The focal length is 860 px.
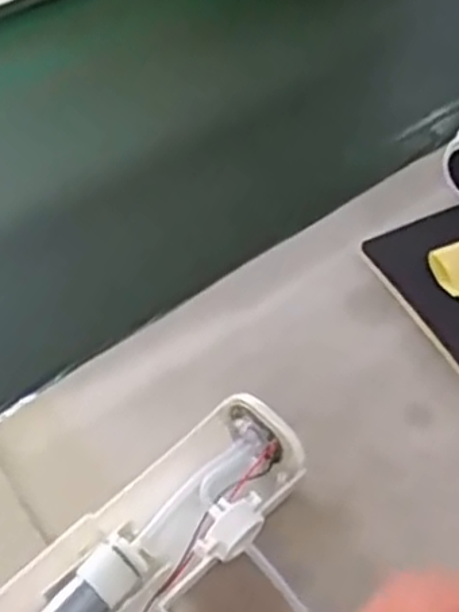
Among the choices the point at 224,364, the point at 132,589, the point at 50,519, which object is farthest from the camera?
the point at 224,364

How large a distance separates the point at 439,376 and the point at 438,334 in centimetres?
3.0

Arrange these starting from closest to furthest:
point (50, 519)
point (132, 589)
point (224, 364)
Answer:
point (132, 589)
point (50, 519)
point (224, 364)

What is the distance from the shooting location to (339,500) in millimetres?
494

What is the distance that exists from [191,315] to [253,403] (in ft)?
0.384

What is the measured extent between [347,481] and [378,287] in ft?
0.478

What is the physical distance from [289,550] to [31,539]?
0.466ft

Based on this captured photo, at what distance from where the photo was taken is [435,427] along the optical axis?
20.89 inches

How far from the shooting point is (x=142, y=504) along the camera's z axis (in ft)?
1.576

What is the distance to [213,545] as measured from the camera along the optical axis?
1.487ft

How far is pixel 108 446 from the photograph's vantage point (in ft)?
1.697

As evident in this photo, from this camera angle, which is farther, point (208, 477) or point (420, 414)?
point (420, 414)

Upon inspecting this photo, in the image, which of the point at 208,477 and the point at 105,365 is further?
the point at 105,365

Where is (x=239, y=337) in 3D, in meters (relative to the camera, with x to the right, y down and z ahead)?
(0.007, 0.020, 0.564)

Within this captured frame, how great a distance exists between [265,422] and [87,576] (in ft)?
0.405

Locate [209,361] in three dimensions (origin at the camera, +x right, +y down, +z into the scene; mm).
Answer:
(-12, 35, 547)

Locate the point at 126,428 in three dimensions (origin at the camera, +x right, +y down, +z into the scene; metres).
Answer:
(-0.062, 0.073, 0.522)

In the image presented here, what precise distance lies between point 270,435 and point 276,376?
2.28 inches

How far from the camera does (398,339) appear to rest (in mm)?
560

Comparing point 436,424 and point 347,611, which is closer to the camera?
point 347,611

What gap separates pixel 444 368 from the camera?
547 millimetres

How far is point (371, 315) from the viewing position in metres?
0.572

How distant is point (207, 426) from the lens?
19.70 inches
